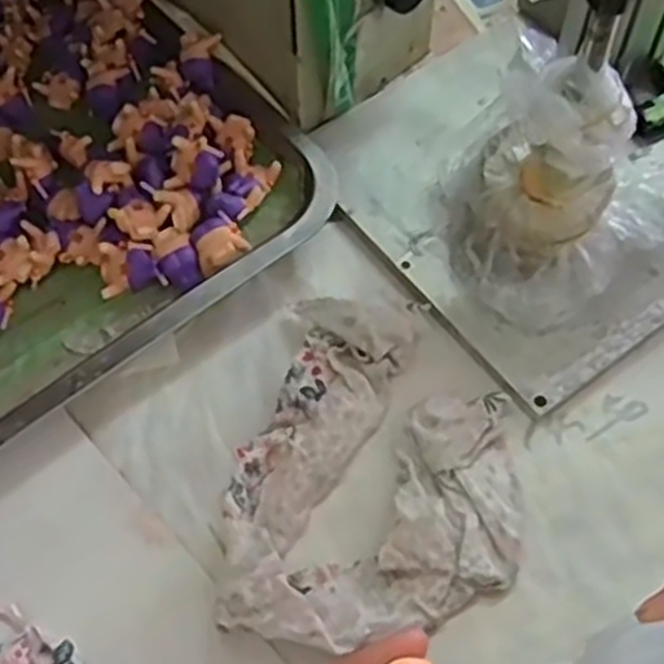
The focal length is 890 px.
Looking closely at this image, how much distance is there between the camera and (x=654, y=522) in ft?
1.292

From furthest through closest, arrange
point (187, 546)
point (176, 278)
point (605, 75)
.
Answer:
1. point (176, 278)
2. point (187, 546)
3. point (605, 75)

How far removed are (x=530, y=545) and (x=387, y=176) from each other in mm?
206

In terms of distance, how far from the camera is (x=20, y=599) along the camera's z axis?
1.217ft

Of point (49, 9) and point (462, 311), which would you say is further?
point (49, 9)

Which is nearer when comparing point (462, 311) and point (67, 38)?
point (462, 311)

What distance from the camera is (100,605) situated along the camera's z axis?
0.374 metres

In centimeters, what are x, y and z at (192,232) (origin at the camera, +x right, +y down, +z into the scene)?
(-6.8, -4.9, 43.3)

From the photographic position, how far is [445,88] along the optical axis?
51.0 cm

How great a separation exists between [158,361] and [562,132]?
0.213 meters

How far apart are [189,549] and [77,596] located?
51mm

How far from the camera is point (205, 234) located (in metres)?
0.431

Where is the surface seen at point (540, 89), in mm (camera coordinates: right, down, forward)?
(83, -96, 355)

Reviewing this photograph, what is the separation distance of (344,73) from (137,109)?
0.112m

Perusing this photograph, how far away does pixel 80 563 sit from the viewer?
383 millimetres

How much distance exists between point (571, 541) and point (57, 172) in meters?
0.313

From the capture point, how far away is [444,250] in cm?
45.4

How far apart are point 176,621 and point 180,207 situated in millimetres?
194

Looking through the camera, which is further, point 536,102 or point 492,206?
point 492,206

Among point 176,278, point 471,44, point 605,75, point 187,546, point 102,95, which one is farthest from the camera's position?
point 471,44

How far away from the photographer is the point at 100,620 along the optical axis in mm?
371

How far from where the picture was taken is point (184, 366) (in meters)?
0.432

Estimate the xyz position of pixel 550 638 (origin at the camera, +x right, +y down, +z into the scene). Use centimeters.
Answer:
(9.1, 12.8, 37.3)
